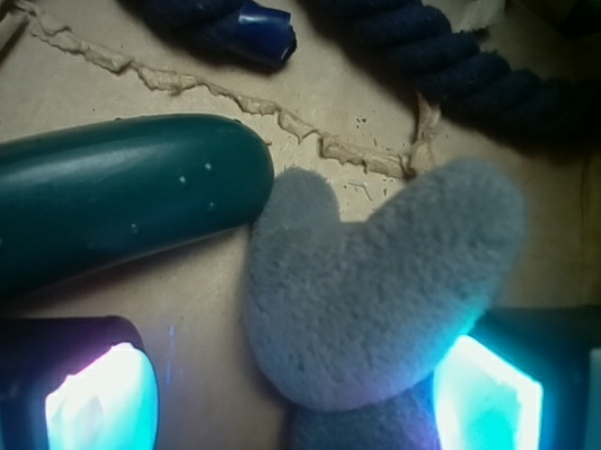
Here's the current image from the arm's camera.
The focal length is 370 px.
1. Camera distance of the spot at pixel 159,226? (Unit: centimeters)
Somewhere near 6.6 cm.
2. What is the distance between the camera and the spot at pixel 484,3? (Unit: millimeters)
I'd estimate 100 mm.
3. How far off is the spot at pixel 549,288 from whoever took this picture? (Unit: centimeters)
I'd estimate 10.0 cm.
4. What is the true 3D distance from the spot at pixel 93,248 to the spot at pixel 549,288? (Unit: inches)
About 4.3 in apart.
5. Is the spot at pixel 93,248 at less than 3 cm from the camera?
no
